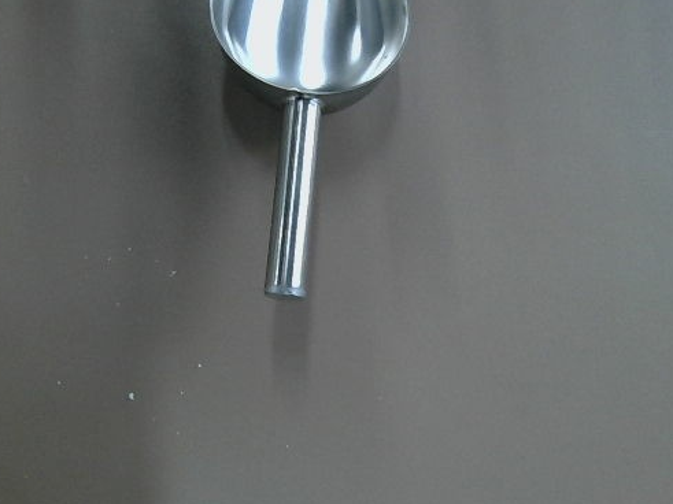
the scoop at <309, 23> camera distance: 320 mm.
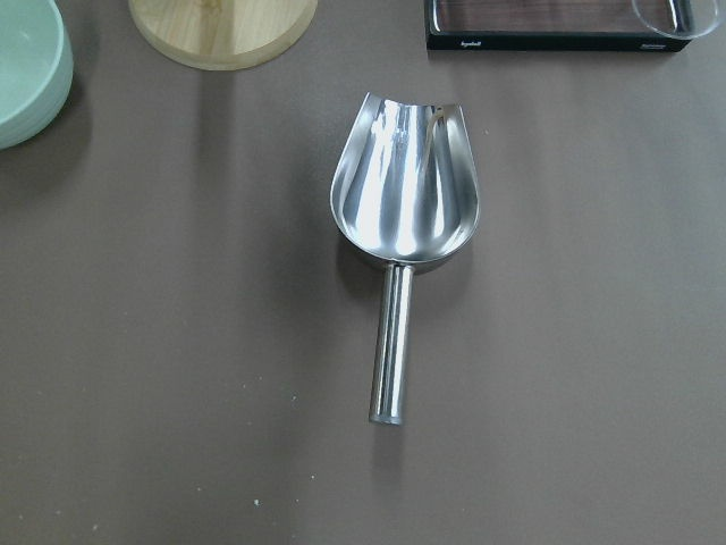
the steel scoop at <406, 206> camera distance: 349 mm.
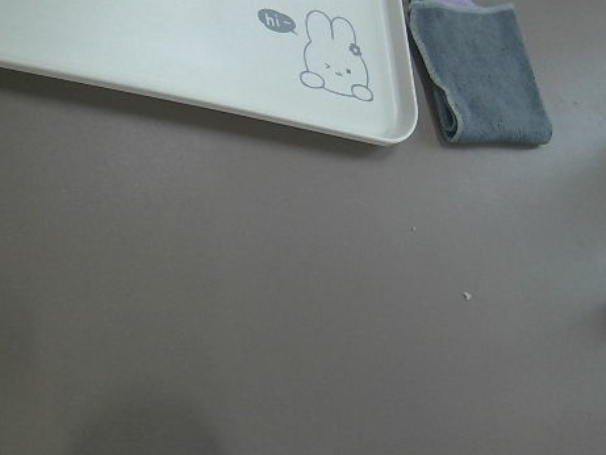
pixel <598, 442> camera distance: 452 mm.
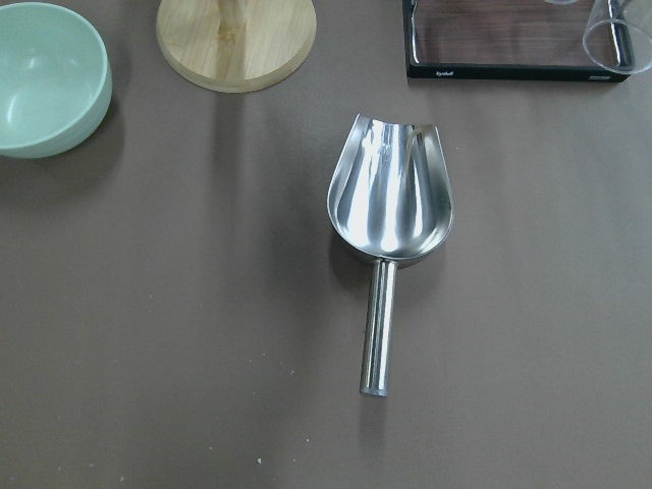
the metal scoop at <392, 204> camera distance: 373 mm.
